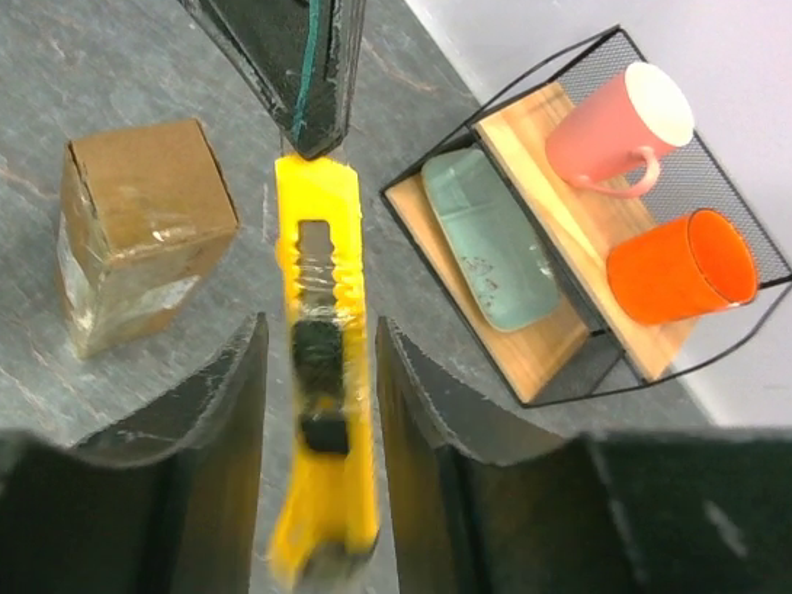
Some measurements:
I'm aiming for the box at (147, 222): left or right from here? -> Left.
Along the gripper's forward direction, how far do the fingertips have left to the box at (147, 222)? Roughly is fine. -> Approx. 4 inches.
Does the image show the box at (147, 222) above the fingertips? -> Yes.
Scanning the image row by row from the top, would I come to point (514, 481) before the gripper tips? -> No.
